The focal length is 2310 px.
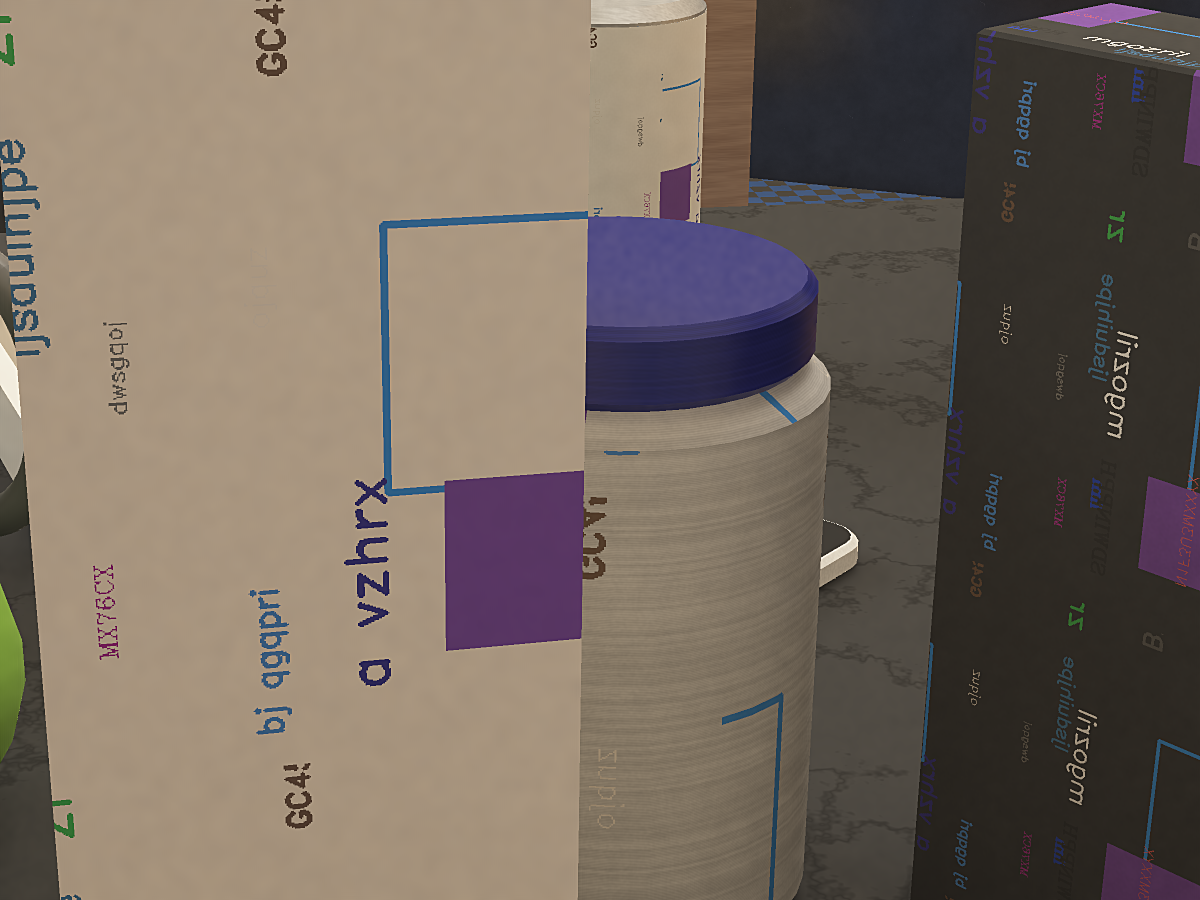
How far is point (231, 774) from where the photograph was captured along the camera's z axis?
10.48 inches

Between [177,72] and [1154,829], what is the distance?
23.7 cm

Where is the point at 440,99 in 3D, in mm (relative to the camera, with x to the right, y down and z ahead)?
(-17, -37, 243)

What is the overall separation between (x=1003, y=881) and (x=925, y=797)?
0.84 inches

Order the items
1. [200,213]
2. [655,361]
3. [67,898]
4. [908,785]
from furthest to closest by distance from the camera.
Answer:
[908,785] > [655,361] > [67,898] > [200,213]

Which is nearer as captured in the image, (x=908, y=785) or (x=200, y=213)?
(x=200, y=213)

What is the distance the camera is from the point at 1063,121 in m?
0.375

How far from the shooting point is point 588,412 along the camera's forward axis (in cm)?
38.5

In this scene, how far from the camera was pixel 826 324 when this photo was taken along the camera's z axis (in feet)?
2.575

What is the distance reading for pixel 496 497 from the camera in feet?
0.858

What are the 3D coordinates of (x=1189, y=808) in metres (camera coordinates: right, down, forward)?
(0.100, 0.061, 0.390)

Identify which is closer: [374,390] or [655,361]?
[374,390]

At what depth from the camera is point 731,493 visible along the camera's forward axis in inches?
15.37

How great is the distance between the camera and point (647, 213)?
27.00 inches

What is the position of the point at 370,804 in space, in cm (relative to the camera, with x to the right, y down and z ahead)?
(-2.7, 4.2, 27.2)

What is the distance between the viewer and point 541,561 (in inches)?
10.46

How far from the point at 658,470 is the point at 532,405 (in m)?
0.127

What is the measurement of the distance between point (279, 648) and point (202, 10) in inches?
2.87

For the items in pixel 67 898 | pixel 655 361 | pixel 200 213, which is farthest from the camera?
pixel 655 361

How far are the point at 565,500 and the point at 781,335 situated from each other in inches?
5.32

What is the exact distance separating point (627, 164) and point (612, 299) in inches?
11.43

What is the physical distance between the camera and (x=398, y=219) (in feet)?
0.810

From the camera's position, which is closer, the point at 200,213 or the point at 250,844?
the point at 200,213
